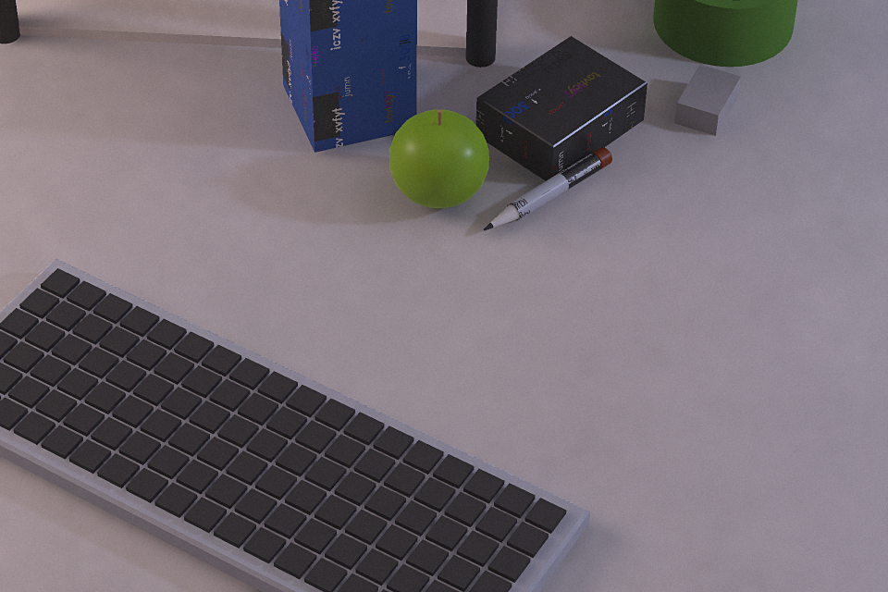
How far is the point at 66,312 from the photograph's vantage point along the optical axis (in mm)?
1309

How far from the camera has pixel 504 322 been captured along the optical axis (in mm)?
1332

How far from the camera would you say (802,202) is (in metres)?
1.407

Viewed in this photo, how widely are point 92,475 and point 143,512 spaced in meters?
0.039

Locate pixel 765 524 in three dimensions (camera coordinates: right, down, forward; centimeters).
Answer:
(17.2, 12.2, 123.0)

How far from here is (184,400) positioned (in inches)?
49.74

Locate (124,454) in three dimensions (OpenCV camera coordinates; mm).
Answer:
(-172, 85, 1238)

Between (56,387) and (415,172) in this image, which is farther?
(415,172)

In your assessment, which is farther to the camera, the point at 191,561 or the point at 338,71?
the point at 338,71

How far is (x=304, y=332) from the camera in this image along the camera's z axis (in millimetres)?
1324

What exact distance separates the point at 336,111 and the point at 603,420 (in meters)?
0.275

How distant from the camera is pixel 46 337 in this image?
1295 mm

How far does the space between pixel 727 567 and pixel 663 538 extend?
3.7 centimetres

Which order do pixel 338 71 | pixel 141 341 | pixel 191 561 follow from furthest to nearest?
pixel 338 71 > pixel 141 341 > pixel 191 561

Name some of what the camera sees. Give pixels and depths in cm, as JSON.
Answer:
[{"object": "box", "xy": [561, 108], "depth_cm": 141.5}, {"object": "keyboard", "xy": [255, 456], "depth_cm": 124.0}]

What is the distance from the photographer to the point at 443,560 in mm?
1189

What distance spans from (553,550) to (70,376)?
11.37 inches

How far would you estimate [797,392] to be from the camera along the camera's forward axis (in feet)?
4.253
